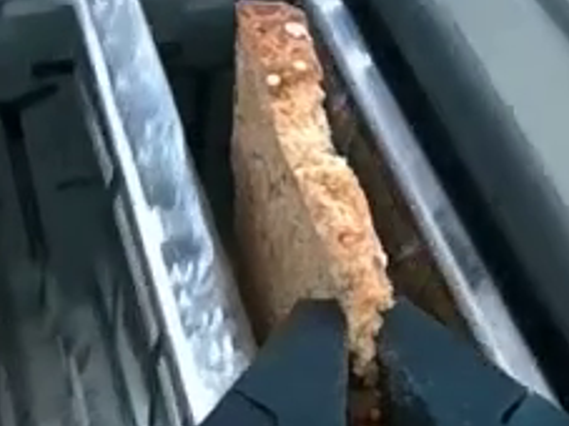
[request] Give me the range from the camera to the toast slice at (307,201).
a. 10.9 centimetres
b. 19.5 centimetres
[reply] a. 10.9 centimetres
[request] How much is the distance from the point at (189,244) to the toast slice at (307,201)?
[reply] 2.4 centimetres
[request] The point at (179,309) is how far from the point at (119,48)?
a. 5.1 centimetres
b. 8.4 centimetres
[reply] a. 5.1 centimetres
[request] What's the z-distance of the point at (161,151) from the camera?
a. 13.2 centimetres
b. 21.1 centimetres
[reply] a. 13.2 centimetres
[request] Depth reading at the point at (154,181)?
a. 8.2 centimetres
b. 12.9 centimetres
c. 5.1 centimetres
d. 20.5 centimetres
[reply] b. 12.9 centimetres
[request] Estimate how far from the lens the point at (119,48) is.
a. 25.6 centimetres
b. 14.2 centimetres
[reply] b. 14.2 centimetres
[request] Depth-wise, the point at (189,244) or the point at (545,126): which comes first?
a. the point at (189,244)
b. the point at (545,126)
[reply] a. the point at (189,244)
